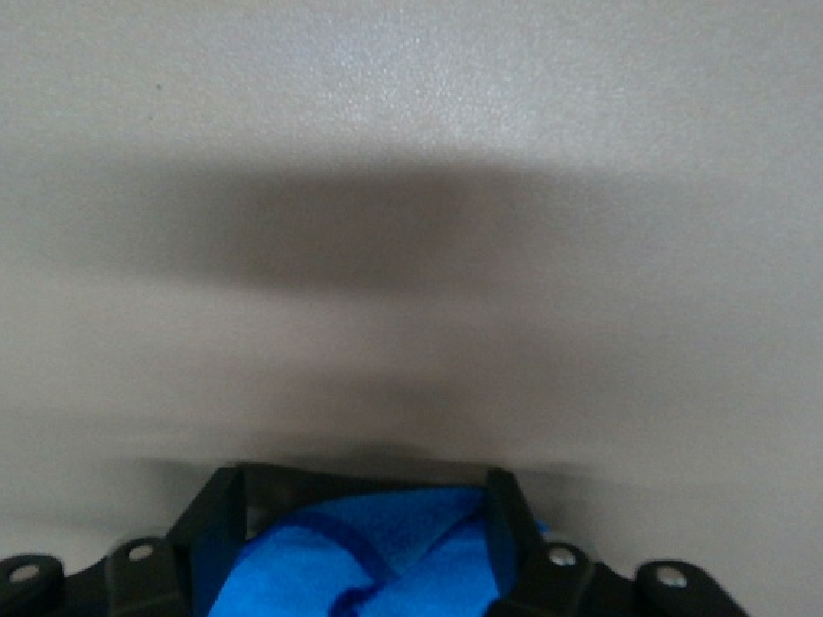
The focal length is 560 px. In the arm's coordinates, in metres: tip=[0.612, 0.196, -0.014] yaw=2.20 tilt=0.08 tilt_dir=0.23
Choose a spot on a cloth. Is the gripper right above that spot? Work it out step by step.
Cloth: at (390, 578)
Spot straight below the gripper: (369, 494)
Offset right in the picture: about 0.007 m
Offset up in the picture: about -0.016 m
Picture right, in the arm's axes = (cos(yaw), sin(yaw)) = (cos(2.20), sin(2.20)) = (-0.589, 0.808)
Picture up, in the arm's axes = (-sin(yaw), cos(yaw)) = (-0.808, -0.589)
Move = offset right * picture right + offset up * picture up = 0.007 * (-0.589, 0.808) + (-0.016) * (-0.808, -0.589) = (0.009, 0.015) m
Goal = tip + move = (0.612, 0.196) + (0.009, 0.015) = (0.621, 0.211) m
Length of the move = sqrt(0.009^2 + 0.015^2) = 0.017 m
Lined up (within 0.02 m)? 0.017 < 0.02, so yes
